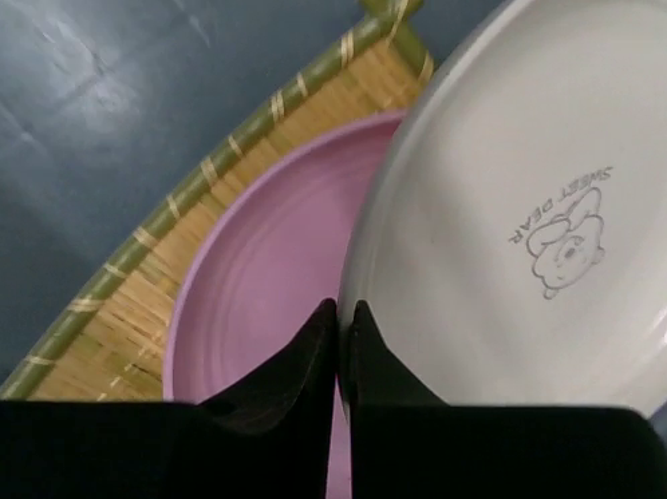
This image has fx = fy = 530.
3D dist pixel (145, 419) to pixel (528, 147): 13.8 cm
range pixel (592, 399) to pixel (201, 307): 15.5 cm
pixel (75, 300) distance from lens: 19.3 cm
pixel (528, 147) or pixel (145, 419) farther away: pixel (528, 147)
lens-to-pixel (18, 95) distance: 18.1 cm
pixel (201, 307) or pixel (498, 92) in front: pixel (498, 92)
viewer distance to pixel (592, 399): 20.2 cm
